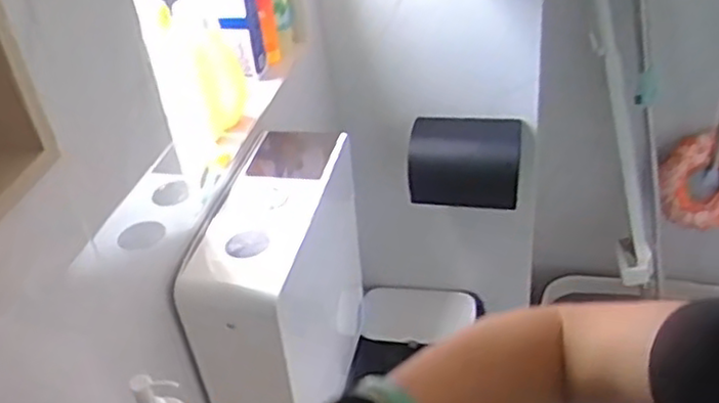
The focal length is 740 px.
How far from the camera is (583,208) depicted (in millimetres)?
1841

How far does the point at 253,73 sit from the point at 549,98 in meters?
0.69

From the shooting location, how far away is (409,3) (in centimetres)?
135.5

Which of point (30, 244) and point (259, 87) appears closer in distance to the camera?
point (30, 244)

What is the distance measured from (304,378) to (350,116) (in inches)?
23.17

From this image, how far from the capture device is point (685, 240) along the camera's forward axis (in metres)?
1.75

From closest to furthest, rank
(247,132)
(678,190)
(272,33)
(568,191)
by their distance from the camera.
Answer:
(247,132)
(272,33)
(678,190)
(568,191)

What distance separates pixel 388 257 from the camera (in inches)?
70.31

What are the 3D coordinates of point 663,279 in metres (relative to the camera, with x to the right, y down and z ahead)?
(0.760, 0.196, 1.842)

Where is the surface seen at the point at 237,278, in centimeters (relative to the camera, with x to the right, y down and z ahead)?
(-14.4, 9.1, 86.8)

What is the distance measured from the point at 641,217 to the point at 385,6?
76.9 centimetres

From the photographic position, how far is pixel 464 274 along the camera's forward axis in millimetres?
1864

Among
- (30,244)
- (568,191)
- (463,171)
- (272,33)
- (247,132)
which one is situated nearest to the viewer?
(30,244)

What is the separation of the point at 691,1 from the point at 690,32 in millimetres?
63

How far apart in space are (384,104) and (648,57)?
1.874 feet

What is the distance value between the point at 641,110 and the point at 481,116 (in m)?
0.37

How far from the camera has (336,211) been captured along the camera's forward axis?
5.052 feet

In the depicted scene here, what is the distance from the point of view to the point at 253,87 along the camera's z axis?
3.984ft

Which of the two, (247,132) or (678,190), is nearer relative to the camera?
(247,132)

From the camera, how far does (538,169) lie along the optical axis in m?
1.73

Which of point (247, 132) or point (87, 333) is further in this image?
point (247, 132)

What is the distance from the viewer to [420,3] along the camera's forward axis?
4.419ft

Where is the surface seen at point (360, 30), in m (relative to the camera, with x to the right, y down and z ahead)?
(0.001, -0.324, 1.388)
